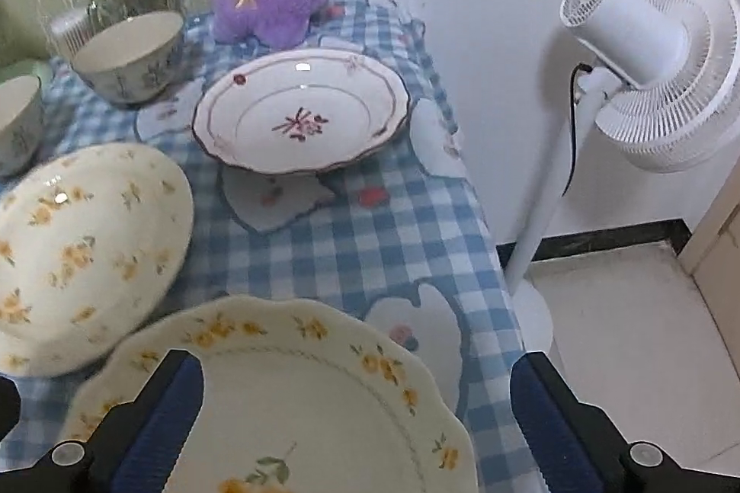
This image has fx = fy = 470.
Width-wise, the pink-trimmed dish at pixel [310, 110] comes in at 17.5 centimetres.
The white fan at pixel [674, 87] sits 45.6 centimetres from the camera.
